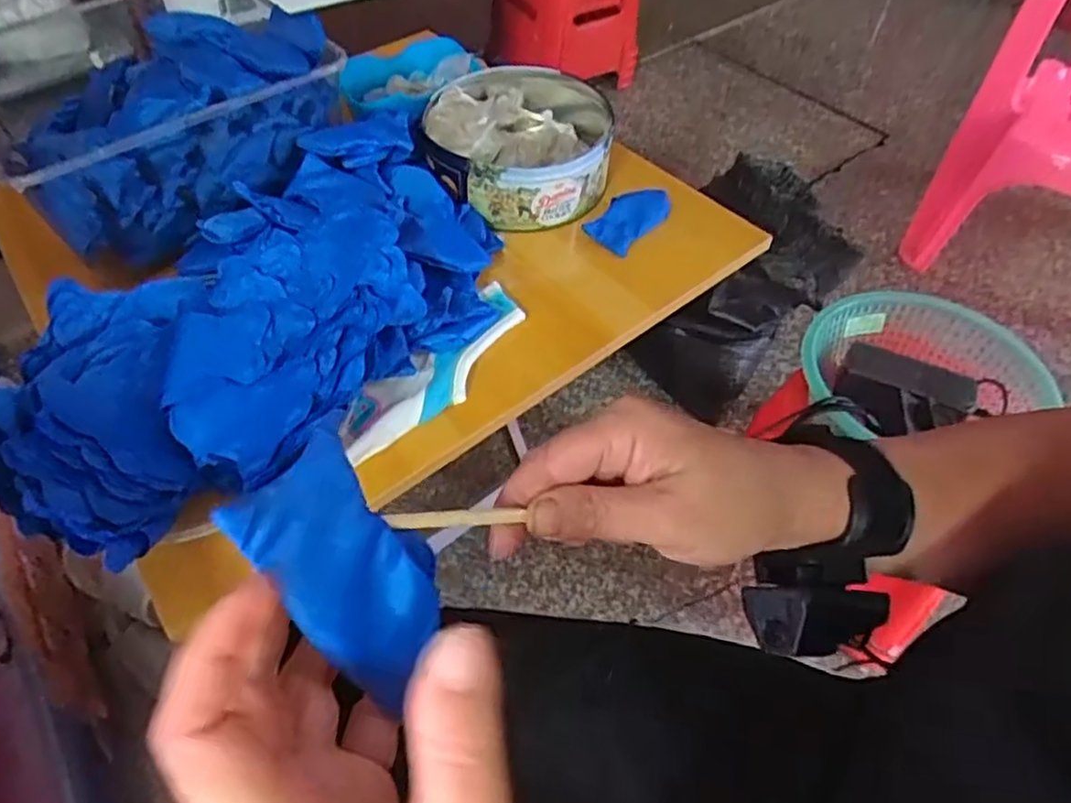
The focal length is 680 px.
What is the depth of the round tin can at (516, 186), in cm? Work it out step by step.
Edges: (418, 140), (613, 140)
Real size ≈ 20.6 cm
Apparent size = 613 - 418 = 195 px
Depth = focal length * real size / apparent size = 680 * 20.6 / 195 = 71.8 cm
